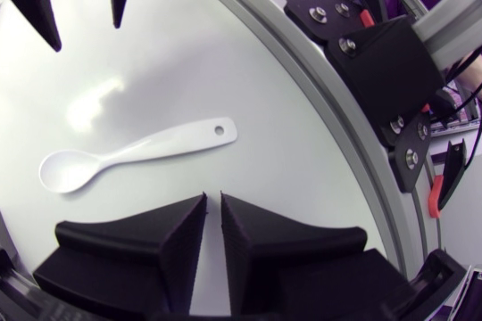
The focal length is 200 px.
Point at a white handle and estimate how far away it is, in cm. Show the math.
Location: (201, 135)
Edges: (165, 129), (171, 155)
Apparent size = √((171 − 165)² + (155 − 129)²) = 27 px
Real size ≈ 1.6 cm
Distance from the camera = focal length × real size ÷ apparent size = 200 × 1.6 ÷ 27 = 11.9 cm
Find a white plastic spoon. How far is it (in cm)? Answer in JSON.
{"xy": [70, 168], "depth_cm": 10.5}
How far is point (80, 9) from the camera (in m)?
0.134
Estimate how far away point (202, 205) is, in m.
0.098
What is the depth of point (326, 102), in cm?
12.7
